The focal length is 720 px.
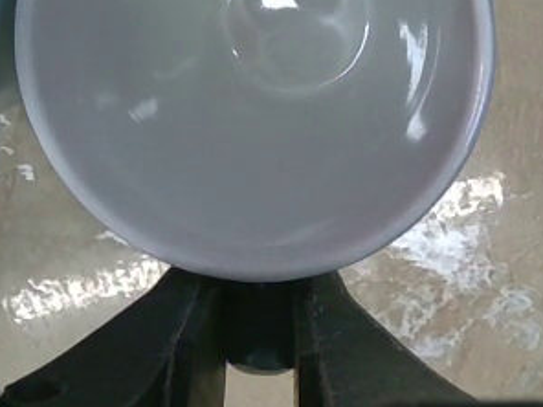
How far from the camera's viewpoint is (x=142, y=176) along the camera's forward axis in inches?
4.48

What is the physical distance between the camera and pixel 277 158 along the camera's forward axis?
0.381ft

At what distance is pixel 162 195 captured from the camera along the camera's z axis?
114mm

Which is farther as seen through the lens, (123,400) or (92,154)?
(92,154)

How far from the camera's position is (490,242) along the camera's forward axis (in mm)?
206

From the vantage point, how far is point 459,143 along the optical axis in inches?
4.00

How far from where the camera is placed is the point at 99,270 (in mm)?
213

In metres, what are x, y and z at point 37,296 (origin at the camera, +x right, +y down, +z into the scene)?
(-0.068, 0.027, 0.215)

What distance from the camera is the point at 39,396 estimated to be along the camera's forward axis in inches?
2.87

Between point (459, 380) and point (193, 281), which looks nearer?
point (193, 281)

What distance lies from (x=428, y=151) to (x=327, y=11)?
0.028 meters

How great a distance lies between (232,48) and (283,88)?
0.012 m

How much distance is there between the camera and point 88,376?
81mm

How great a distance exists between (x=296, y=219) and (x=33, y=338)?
0.135m

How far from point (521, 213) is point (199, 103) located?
120mm

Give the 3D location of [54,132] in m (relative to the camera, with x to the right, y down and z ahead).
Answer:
(-0.032, -0.011, 0.106)

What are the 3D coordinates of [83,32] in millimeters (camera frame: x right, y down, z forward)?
(-29, -26, 108)

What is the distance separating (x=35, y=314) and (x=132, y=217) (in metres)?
0.121

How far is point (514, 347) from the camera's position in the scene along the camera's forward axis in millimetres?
215

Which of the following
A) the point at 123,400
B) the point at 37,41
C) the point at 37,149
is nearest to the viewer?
the point at 123,400

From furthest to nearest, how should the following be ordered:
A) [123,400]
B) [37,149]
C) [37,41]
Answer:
[37,149] > [37,41] > [123,400]

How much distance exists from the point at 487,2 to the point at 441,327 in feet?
0.452

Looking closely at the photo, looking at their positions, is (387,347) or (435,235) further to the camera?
(435,235)
